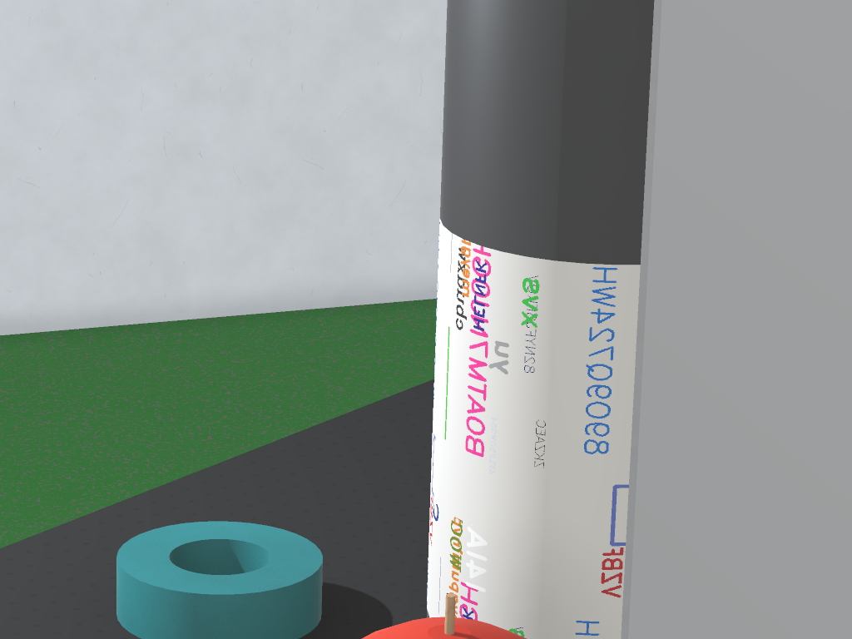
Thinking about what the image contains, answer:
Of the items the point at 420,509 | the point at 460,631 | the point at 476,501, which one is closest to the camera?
the point at 460,631

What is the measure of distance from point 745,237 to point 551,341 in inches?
6.43

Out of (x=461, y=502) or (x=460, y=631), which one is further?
(x=461, y=502)

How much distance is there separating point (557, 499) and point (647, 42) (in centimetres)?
12.7

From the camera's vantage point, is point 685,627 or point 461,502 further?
point 461,502

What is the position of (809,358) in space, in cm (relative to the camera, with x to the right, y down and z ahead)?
(8.2, 0.8, 67.7)

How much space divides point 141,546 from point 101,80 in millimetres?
2516

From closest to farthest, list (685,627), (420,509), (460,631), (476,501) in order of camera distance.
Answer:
1. (685,627)
2. (460,631)
3. (476,501)
4. (420,509)

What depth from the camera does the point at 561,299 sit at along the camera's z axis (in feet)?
2.726

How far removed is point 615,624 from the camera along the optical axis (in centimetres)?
85.6

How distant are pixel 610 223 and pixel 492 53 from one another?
0.178ft

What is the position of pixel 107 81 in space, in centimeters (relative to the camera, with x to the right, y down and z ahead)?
(-35.2, -26.3, 348.2)

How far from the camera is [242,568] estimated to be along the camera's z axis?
1009 millimetres

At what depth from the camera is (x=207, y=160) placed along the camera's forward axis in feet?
11.657

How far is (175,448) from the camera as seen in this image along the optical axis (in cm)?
316.0

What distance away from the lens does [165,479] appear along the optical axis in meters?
3.070

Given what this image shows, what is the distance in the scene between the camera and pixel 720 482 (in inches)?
27.32

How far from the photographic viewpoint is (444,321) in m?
0.863

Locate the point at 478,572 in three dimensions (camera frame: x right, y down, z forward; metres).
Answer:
(0.014, 0.070, 0.864)

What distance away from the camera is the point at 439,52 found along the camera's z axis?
142.79 inches

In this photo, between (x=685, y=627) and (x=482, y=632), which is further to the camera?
(x=482, y=632)

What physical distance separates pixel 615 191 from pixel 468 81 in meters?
0.050

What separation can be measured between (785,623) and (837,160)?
0.106 metres
